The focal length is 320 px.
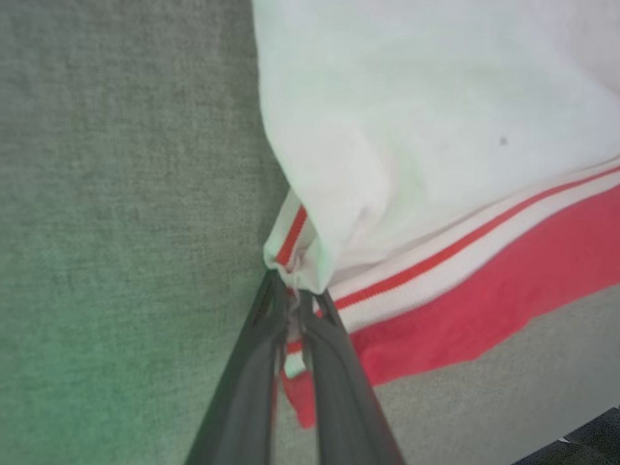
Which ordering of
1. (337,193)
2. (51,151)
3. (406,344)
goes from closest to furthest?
(51,151) → (337,193) → (406,344)

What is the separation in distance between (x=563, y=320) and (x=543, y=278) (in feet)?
0.155

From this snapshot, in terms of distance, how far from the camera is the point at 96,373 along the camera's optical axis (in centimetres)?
8.0

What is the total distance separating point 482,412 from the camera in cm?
16.6

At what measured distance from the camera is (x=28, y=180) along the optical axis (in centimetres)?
6.5

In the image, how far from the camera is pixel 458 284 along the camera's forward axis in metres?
0.123

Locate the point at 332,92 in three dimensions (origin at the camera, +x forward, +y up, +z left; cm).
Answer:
(8.5, 3.6, -0.6)

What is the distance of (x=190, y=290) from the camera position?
0.084 meters

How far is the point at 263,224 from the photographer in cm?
8.8

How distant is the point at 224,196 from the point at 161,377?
0.177ft

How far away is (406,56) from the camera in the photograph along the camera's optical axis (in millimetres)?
90

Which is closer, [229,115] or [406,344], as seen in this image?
[229,115]

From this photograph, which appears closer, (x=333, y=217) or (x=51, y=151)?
(x=51, y=151)

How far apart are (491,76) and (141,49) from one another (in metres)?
0.100

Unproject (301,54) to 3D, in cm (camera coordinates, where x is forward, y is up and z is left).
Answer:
(8.0, 4.4, 0.2)

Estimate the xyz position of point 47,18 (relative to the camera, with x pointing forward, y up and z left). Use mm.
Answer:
(61, 43, 52)

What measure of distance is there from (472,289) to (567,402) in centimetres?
16.3

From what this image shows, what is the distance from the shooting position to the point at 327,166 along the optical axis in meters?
0.089

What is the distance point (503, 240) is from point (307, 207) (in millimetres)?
86

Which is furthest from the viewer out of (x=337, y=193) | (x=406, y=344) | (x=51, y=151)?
(x=406, y=344)

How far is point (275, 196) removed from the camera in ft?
0.288

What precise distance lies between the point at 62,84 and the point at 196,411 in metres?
0.092
